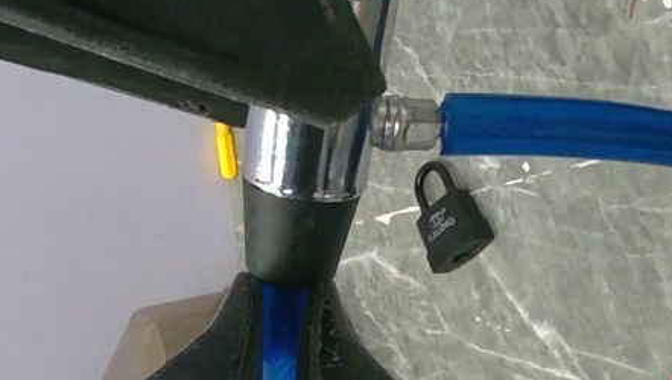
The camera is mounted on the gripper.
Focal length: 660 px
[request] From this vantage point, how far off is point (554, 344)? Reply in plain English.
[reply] Point (554, 344) sits 47.1 cm from the camera.
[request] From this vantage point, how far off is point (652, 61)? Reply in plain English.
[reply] Point (652, 61) sits 41.8 cm from the camera.
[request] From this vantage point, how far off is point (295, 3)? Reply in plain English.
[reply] Point (295, 3) sits 9.7 cm from the camera.
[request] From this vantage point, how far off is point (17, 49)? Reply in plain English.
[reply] Point (17, 49) sits 15.3 cm from the camera.
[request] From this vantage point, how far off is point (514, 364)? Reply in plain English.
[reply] Point (514, 364) sits 49.8 cm from the camera.
